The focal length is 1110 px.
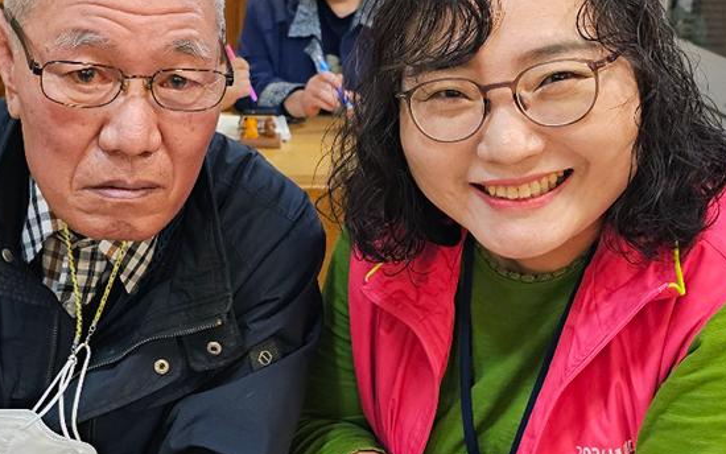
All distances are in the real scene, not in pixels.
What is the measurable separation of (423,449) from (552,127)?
15.7 inches

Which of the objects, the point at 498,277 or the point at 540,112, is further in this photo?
the point at 498,277

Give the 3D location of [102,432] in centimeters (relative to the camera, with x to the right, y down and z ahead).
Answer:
(-29, 23, 122)

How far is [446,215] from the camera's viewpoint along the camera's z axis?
1.18m

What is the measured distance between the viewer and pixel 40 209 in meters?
1.22

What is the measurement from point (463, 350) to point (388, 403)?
0.11m

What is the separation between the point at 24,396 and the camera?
1205mm

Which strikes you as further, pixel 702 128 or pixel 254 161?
pixel 254 161

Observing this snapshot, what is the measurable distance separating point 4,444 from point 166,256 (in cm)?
28

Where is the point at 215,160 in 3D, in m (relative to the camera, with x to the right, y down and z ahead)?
(-0.18, -0.08, 1.32)

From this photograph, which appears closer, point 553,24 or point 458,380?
point 553,24

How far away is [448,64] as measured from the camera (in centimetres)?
100

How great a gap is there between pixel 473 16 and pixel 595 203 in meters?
0.21

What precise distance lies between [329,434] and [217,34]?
0.46 metres

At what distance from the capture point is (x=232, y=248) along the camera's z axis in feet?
4.09

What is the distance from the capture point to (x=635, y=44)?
1.02 metres

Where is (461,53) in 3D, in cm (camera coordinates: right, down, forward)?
(8, -15, 99)

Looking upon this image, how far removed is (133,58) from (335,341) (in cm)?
41

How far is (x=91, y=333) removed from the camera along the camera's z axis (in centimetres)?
121

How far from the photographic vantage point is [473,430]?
1182 millimetres

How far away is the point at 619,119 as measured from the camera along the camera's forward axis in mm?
1028
